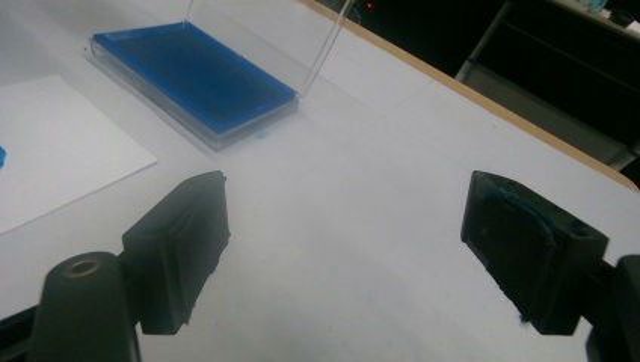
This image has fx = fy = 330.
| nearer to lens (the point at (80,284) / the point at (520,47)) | The point at (80,284) |
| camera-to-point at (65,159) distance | 177 millimeters |
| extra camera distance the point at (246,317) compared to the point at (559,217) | 76 millimeters |
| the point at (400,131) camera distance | 298 millimeters |
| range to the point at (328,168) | 234 millimeters |
